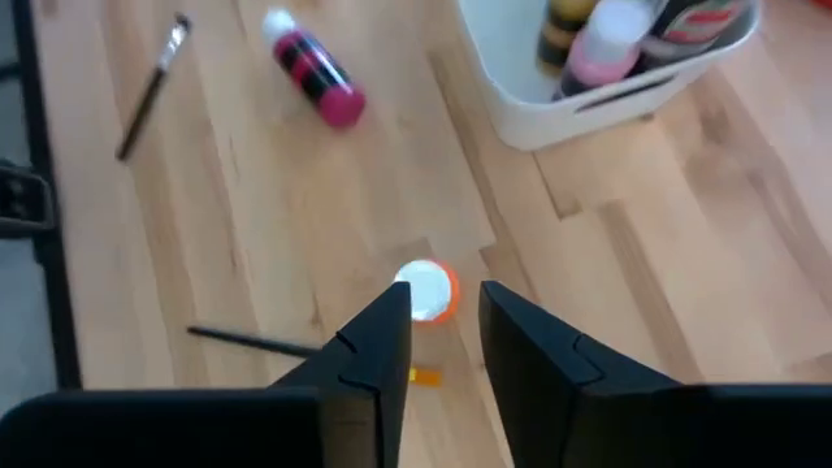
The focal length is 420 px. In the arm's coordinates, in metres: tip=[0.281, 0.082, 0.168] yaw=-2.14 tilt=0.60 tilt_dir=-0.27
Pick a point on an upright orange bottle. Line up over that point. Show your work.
Upright orange bottle: at (428, 289)
Where the gripper would land: (483, 313)
Gap right in the image ≈ -0.020 m
Gap up in the image ≈ 0.009 m
Image right, in the arm's axes = (cos(yaw), sin(yaw)) = (cos(-2.14), sin(-2.14)) = (-0.539, -0.842)
Image up, in the arm's axes = (-sin(yaw), cos(yaw)) = (0.842, -0.539)
Move = gap right * image right + gap up * image up = -0.020 * (-0.539, -0.842) + 0.009 * (0.842, -0.539) = (0.018, 0.012) m
New position = tip + move = (0.281, 0.082) + (0.018, 0.012) = (0.299, 0.094) m
Distance to move = sqrt(0.018^2 + 0.012^2) = 0.022 m
Lined up to begin with (within 0.02 m)? 0.022 >= 0.02, so no
